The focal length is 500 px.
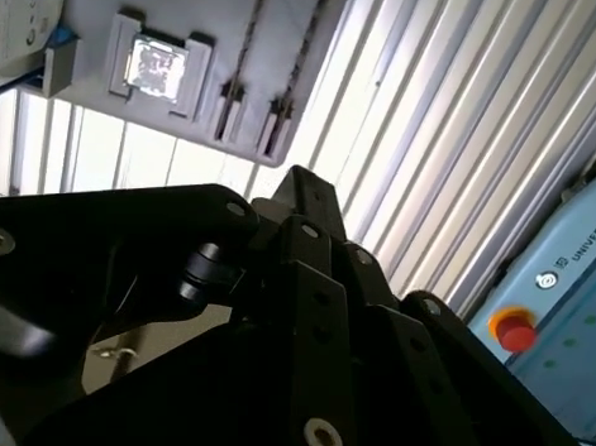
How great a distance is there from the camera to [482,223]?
0.408 metres

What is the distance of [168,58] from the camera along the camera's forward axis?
324mm

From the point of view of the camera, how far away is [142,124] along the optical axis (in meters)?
0.358

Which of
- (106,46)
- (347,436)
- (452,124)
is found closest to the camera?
(347,436)

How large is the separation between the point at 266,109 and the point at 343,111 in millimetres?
56

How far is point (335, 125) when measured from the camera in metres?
0.365

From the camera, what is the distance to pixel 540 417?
9.1 cm

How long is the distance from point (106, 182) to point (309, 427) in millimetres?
367

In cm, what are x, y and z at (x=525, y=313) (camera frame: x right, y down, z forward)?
(18.4, 7.4, 40.9)

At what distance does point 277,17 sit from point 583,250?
0.927 ft

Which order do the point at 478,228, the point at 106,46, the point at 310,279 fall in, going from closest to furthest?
the point at 310,279 < the point at 106,46 < the point at 478,228

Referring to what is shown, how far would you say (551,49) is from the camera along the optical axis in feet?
1.110

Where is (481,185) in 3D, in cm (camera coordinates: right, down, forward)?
(14.2, -3.0, 39.0)

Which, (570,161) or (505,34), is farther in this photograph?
(570,161)

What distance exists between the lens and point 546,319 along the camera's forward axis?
41.5 centimetres

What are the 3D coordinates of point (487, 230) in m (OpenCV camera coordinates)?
(0.155, 0.006, 0.411)

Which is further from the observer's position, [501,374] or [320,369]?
[501,374]

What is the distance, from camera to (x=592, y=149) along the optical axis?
376 millimetres

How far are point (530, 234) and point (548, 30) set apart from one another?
16.1 cm

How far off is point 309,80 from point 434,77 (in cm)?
8.8

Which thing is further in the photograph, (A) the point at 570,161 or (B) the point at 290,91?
(A) the point at 570,161

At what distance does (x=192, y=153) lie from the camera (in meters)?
0.377

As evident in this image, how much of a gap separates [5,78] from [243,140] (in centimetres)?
15.5
